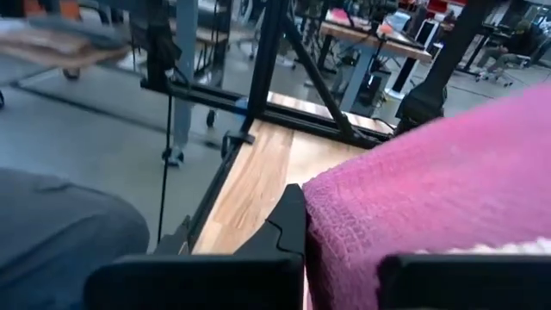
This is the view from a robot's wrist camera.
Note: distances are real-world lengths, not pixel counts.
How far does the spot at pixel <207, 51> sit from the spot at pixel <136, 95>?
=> 33.7in
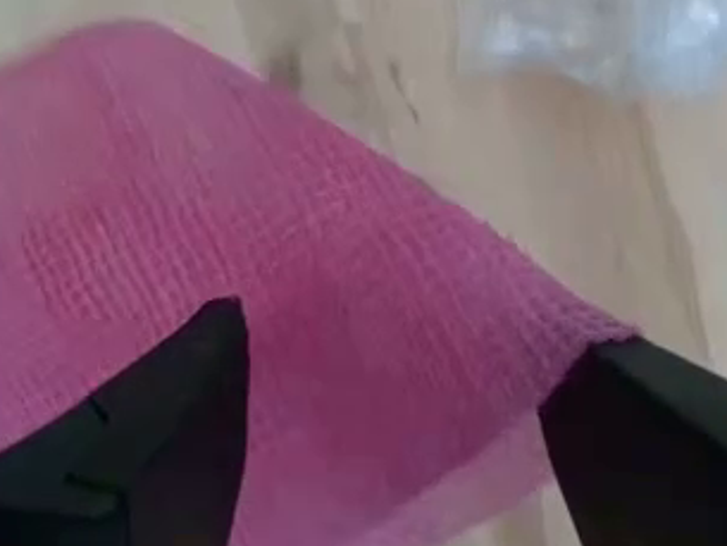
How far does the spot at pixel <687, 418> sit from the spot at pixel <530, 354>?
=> 1.3in
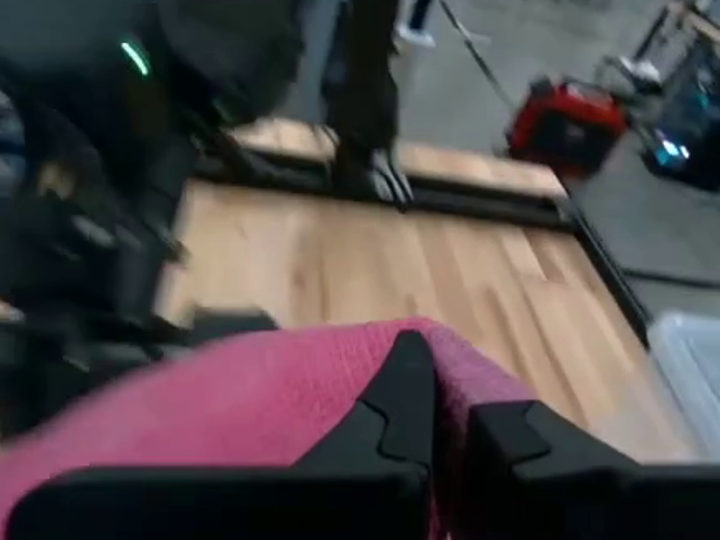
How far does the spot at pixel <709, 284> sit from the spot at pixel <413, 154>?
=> 88.9in
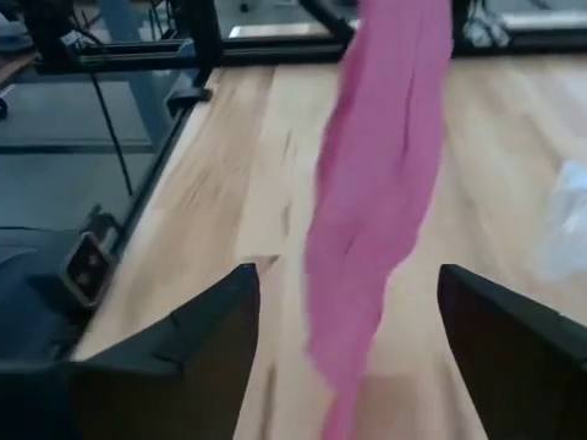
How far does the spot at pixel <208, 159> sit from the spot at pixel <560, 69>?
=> 19.9in
